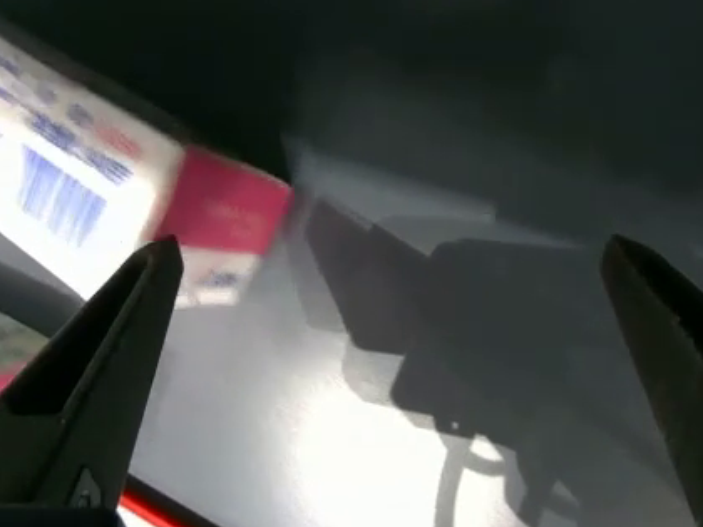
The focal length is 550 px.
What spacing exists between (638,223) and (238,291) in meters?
0.116

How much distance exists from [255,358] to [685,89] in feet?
0.469

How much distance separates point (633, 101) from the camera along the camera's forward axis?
0.470 ft

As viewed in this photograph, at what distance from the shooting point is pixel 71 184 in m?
0.125

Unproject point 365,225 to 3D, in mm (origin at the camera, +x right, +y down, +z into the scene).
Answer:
(4, -11, 164)

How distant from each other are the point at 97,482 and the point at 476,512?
4.40 inches

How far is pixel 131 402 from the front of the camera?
0.097m

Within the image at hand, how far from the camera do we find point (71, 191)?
12.6 cm

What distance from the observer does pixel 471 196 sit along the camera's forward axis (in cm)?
15.4

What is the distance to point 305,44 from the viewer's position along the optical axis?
17.0 centimetres

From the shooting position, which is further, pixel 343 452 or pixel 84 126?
pixel 343 452

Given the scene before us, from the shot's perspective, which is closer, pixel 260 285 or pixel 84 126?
pixel 84 126

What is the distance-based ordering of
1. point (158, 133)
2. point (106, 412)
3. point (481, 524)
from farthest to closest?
point (481, 524), point (158, 133), point (106, 412)

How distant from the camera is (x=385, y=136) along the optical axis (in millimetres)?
162

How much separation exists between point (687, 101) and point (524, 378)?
0.082 metres

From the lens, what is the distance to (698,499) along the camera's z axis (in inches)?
3.46

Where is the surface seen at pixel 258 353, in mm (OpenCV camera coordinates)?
(-30, 29, 178)

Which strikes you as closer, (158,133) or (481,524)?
(158,133)

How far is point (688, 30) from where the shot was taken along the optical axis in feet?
0.461

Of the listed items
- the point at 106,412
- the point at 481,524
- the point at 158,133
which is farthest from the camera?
the point at 481,524

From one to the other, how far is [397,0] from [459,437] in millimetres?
128

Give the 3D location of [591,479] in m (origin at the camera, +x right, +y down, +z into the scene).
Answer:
(0.062, 0.056, 0.142)

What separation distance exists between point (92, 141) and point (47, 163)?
1.3cm
